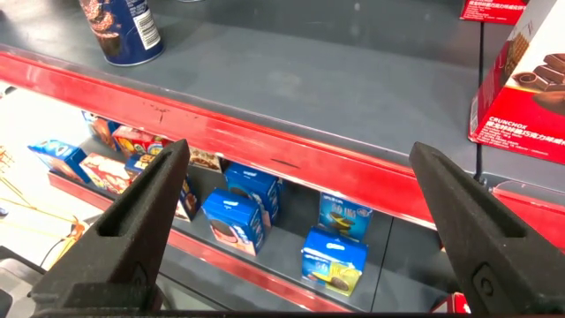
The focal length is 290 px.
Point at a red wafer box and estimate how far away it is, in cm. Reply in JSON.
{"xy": [489, 14], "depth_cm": 33.0}
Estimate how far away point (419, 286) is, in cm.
55.5
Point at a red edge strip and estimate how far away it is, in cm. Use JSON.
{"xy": [232, 265], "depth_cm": 63.9}
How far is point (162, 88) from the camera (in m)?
0.293
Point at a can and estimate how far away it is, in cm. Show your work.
Location: (120, 18)
Opposite edges: (96, 37), (151, 15)
Apparent size = √((151 - 96)² + (37 - 15)²) = 59 px
True size ≈ 6.1 cm
Depth = focal length × true size / apparent size = 290 × 6.1 / 59 = 30.0 cm
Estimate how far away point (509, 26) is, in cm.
32.5
